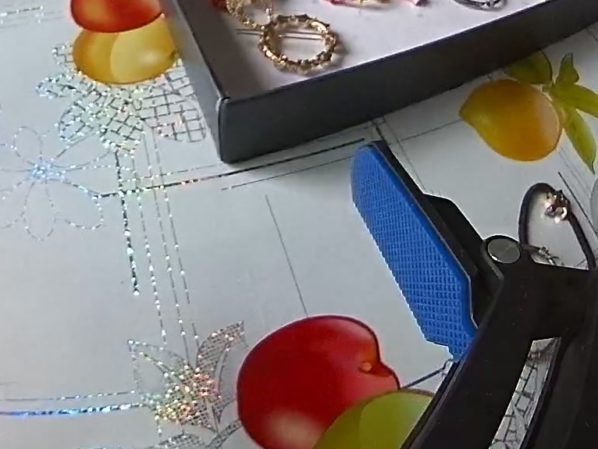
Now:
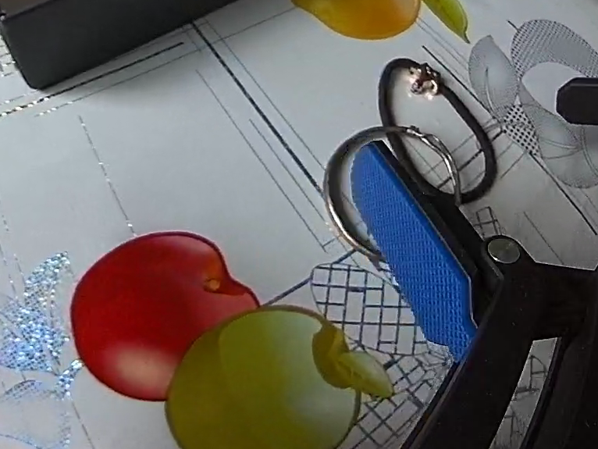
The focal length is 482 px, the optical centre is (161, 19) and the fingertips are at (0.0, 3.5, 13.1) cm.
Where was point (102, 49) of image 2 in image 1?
[296, 136]
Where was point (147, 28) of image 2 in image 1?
[336, 121]
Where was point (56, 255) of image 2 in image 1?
[232, 325]
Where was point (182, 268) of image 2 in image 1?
[342, 349]
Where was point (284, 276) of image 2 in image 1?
[423, 365]
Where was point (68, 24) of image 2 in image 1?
[281, 115]
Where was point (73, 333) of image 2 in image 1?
[237, 397]
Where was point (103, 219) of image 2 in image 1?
[280, 297]
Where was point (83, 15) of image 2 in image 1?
[297, 108]
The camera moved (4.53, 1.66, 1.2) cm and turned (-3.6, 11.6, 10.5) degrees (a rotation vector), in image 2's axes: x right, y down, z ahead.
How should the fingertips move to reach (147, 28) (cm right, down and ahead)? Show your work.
Match in image 1: (336, 121)
Lens distortion: too large to triangulate
Depth by eye ≈ 19.1 cm
Right of the camera = (x - centre x) * depth / focal length = (147 - 161) * 19.1 / 482 = -0.6 cm
Down from the camera = (y - centre y) * depth / focal length = (28 - 19) * 19.1 / 482 = 0.4 cm
From the fingertips = (right, down, depth) - fingertips = (-0.6, 0.4, 19.1) - (0.0, 3.5, 13.1) = (-0.6, -3.1, 6.0) cm
Between the fingers? no
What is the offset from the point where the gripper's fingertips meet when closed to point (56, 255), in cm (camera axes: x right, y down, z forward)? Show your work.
Match in image 1: (232, 325)
Lens distortion: too large to triangulate
Depth by eye ≈ 13.4 cm
Right of the camera ≈ -3.2 cm
Down from the camera ≈ 7.3 cm
From the fingertips = (right, down, depth) - fingertips = (-3.2, 7.3, 13.4) - (0.0, 3.5, 13.1) = (-3.2, 3.8, 0.3) cm
Between the fingers? no
